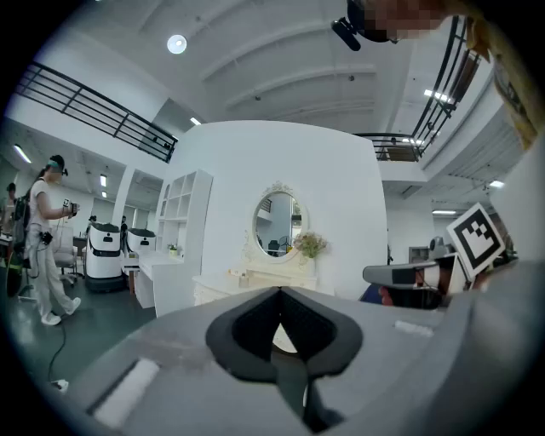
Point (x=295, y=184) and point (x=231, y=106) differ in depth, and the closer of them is point (x=295, y=184).
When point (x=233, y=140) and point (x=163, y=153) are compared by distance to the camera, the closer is point (x=233, y=140).
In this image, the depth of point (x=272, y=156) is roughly 4.2 feet.
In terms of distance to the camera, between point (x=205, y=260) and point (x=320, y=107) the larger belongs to point (x=320, y=107).
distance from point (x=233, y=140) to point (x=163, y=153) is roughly 8.2 feet
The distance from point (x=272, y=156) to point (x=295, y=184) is 1.5 feet.
